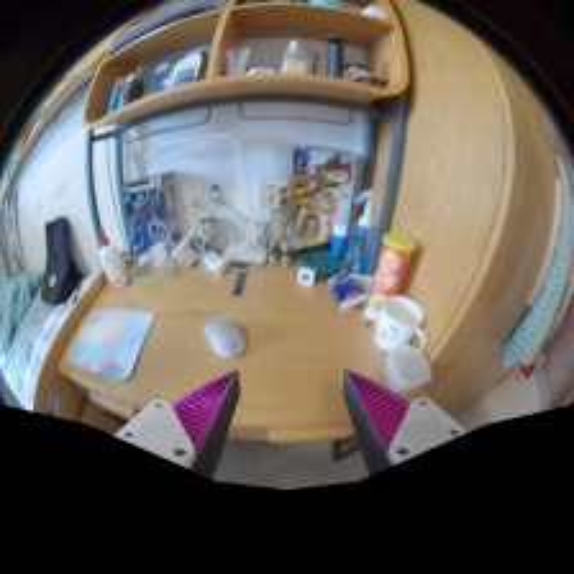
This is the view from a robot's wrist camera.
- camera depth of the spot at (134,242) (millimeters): 695
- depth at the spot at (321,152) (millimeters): 562
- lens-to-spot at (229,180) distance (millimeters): 667
